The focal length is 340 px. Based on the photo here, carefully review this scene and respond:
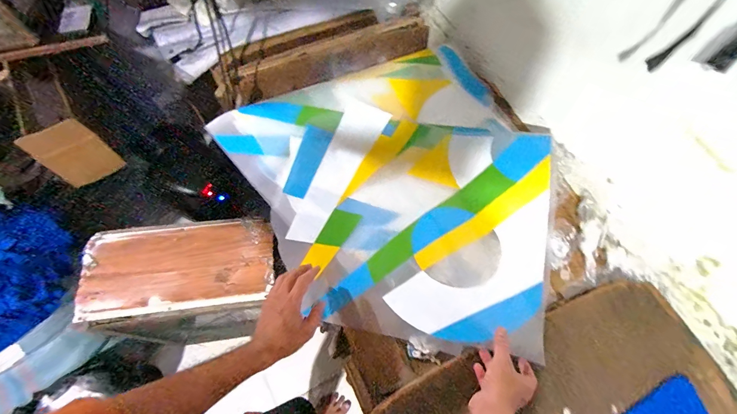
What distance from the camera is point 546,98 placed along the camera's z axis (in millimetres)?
786

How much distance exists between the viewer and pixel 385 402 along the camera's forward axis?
0.566 meters

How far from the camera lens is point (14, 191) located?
93.2 cm

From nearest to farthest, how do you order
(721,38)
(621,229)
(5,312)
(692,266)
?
(721,38) < (692,266) < (621,229) < (5,312)

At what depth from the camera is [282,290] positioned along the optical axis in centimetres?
54.7

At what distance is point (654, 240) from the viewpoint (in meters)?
0.670

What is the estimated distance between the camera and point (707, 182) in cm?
55.8

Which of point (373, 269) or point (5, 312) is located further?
point (5, 312)

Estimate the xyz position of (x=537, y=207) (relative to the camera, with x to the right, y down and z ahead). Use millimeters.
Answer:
(333, 2, 674)

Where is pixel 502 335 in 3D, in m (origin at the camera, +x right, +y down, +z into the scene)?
(0.213, 0.205, 0.544)

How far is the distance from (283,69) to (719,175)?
95.4cm

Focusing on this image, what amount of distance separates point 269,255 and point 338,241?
0.288 meters

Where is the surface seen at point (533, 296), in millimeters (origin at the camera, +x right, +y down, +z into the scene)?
(291, 159, 606)

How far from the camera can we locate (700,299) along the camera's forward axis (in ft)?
2.086

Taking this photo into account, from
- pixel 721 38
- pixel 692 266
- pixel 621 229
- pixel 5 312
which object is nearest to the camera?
pixel 721 38

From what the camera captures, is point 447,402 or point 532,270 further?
point 532,270

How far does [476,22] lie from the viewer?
0.916 m

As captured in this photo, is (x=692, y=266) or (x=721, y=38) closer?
(x=721, y=38)

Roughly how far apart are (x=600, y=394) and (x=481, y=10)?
88.8cm

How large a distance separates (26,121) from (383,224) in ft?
3.264

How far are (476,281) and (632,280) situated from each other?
13.07 inches

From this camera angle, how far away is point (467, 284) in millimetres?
634

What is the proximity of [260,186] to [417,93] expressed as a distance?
0.434 meters
